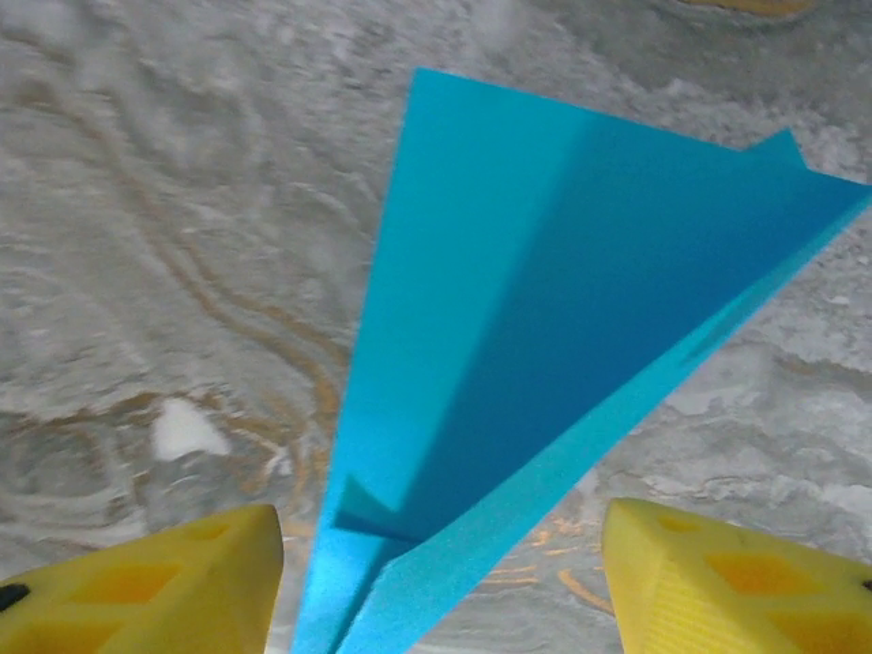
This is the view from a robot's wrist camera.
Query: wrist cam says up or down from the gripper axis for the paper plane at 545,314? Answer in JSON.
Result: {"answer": "up"}
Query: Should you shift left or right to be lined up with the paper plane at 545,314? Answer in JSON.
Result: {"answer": "right"}
